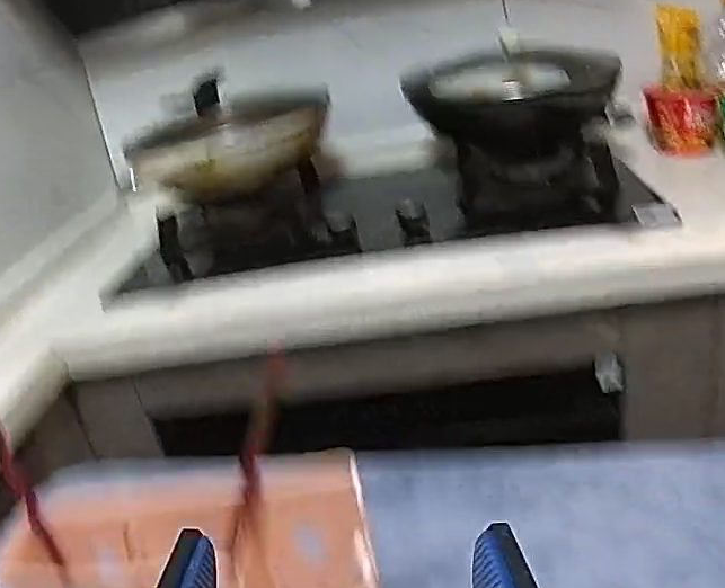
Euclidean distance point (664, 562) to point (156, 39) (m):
1.156
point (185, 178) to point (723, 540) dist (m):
0.780
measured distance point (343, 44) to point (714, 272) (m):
0.775
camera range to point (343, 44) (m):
1.204
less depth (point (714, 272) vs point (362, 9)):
point (714, 272)
